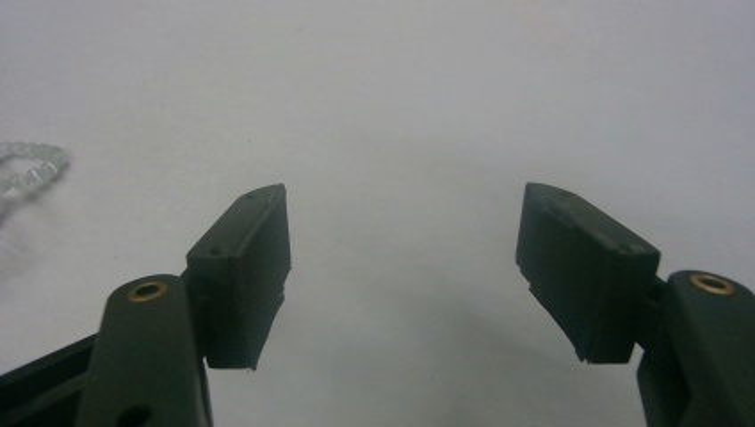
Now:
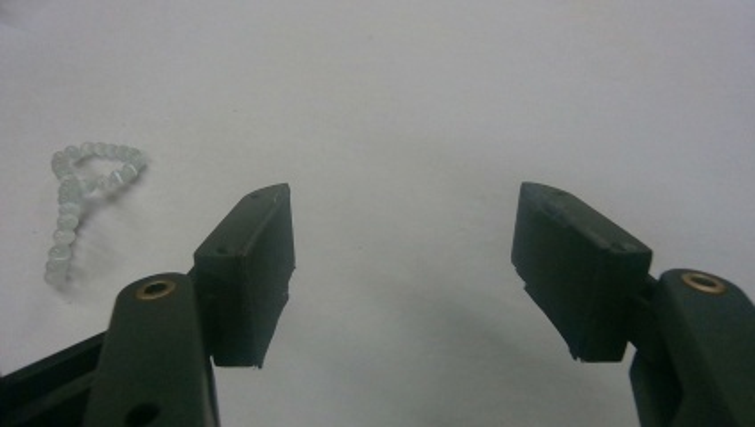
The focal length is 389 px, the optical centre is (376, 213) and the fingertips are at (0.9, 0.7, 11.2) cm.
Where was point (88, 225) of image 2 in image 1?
[5, 225]
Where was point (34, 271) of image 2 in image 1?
out of view
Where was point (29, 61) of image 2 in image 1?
out of view
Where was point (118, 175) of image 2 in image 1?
[35, 173]
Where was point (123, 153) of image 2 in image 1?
[43, 152]
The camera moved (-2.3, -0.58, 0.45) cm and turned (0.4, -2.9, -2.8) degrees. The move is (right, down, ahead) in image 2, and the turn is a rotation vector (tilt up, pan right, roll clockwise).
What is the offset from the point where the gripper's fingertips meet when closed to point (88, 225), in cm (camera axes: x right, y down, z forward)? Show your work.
Same point in image 1: (5, 225)
Lens distortion: small
With the camera's turn undone = (5, 225) rotated by (-0.4, 2.9, 2.8) degrees = (41, 210)
Shift in x = 41 - 88 = -47 px
Pixels from centre = 41 - 376 = -335 px
Depth = (focal length · move right - pixels from centre · move ahead) / shift = (389 · (-2.3) - (-335) · 0.45) / (-47) = (-894.7 - (-150.75)) / (-47) = -743.95 / (-47) = 15.8 cm
Right of the camera ≈ -11.9 cm
Down from the camera ≈ 0.5 cm
From the fingertips = (right, down, depth) - fingertips = (-11.9, 0.5, 15.8) - (0.9, 0.7, 11.2) = (-12.8, -0.2, 4.6) cm
Between the fingers? no
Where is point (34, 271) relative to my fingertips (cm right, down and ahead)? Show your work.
Same point in image 1: out of view, so can't triangulate
Depth by eye ≈ 14.8 cm
Right of the camera ≈ -13.2 cm
Down from the camera ≈ 2.2 cm
From the fingertips = (right, down, depth) - fingertips = (-13.2, 2.2, 14.8) - (0.9, 0.7, 11.2) = (-14.1, 1.5, 3.6) cm
Between the fingers? no
